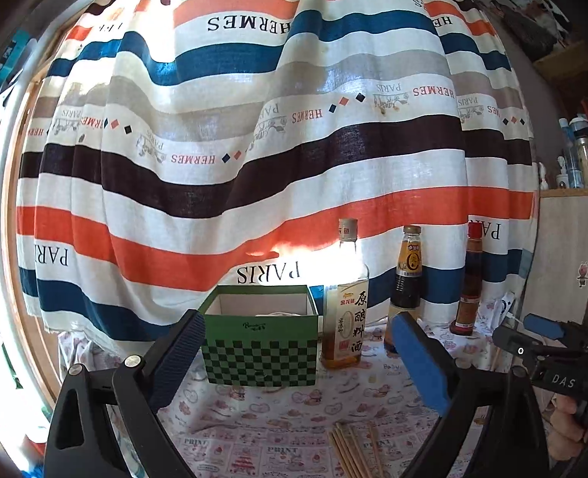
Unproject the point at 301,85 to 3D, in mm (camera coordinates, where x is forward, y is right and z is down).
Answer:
(320, 11, -247)

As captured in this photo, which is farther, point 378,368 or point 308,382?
point 378,368

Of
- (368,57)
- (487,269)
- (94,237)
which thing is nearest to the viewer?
(94,237)

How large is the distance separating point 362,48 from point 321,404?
65.5 centimetres

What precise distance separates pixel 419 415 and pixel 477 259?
1.169 ft

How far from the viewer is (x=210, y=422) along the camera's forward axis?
33.3 centimetres

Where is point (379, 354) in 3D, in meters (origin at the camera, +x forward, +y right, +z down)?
(0.389, 0.164, 0.219)

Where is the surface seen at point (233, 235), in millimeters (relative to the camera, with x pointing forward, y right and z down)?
(348, -92, -5)

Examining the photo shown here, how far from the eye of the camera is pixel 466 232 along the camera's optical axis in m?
0.330

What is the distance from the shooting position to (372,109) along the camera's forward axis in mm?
343

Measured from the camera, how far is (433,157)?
324mm

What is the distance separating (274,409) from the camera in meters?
0.327

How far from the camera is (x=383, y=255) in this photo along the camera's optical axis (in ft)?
1.300

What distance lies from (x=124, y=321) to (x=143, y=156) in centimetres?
29.2

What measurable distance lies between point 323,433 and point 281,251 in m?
0.369

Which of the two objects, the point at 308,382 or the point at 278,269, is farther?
the point at 278,269

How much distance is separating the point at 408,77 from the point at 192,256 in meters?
0.505

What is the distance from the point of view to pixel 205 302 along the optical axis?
0.346m

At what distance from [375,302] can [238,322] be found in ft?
0.859

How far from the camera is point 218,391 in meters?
0.325

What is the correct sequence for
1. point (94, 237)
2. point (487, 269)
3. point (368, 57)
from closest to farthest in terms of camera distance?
point (94, 237)
point (368, 57)
point (487, 269)

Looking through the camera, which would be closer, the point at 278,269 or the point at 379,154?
the point at 379,154

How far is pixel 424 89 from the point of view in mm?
301
